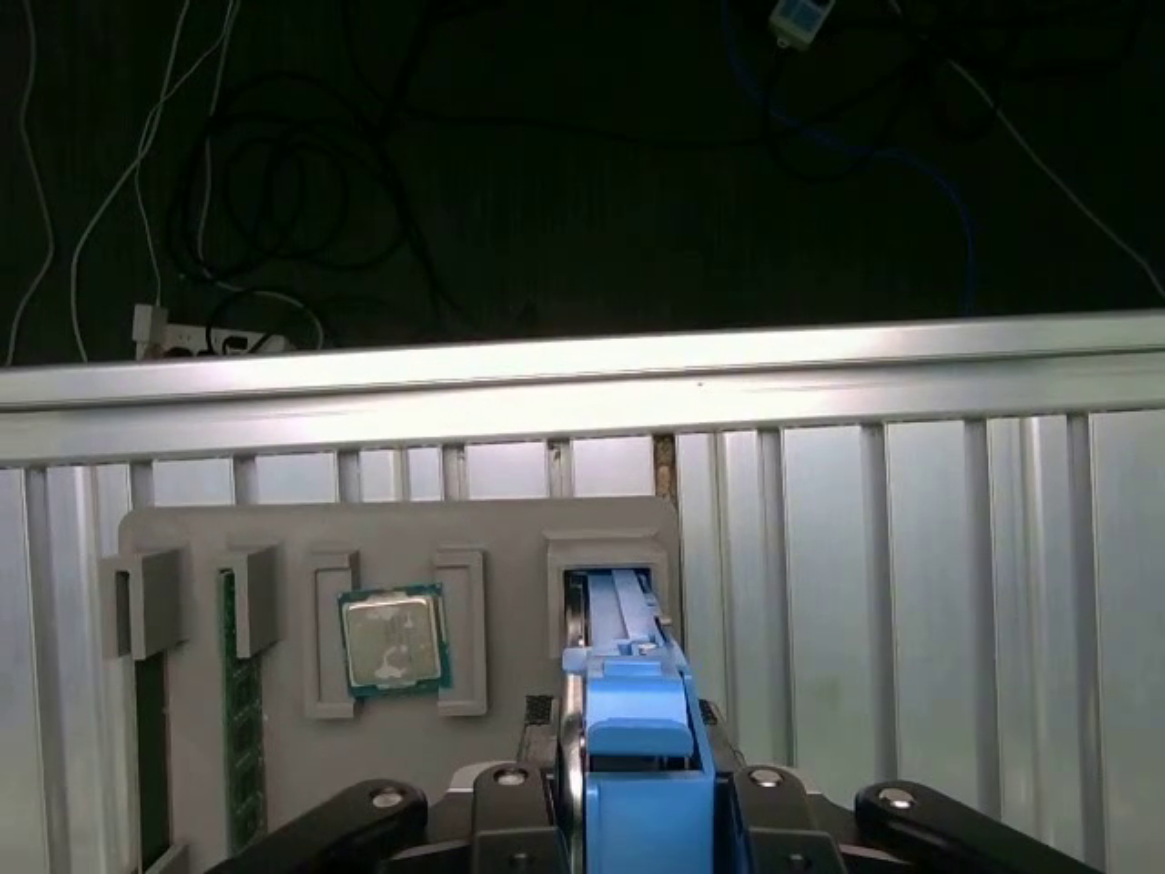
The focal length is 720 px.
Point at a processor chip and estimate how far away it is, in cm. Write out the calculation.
Pixel: (394, 645)
Opposite edges: (388, 591), (399, 690)
Span in the image = √((399 − 388)² + (690 − 591)²) = 100 px
Actual span ≈ 3.6 cm
Depth = focal length × actual span ÷ span in the image = 720 × 3.6 ÷ 100 = 25.9 cm
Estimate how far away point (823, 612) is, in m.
0.28
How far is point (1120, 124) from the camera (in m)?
1.12
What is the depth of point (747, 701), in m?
0.28
